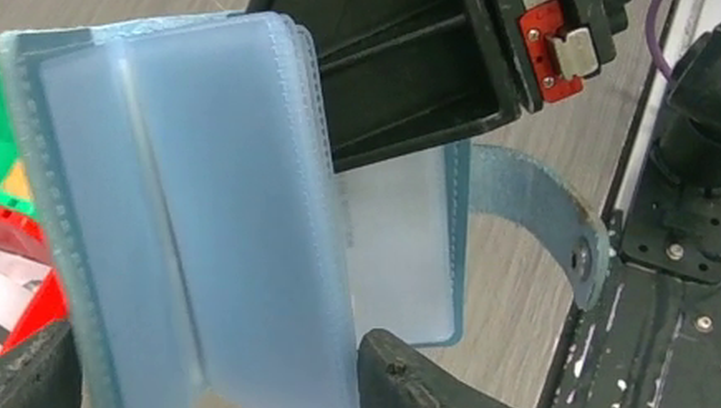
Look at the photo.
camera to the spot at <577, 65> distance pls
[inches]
Somewhere near 5.8 inches.
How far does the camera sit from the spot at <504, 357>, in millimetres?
Maybe 525 millimetres.
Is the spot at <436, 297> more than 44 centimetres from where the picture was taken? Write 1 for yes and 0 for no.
0
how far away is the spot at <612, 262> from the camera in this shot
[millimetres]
565 millimetres from the camera.
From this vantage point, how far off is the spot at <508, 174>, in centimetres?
19.1 centimetres or so.
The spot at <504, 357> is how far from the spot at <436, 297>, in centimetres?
Straight line: 35.8 centimetres.
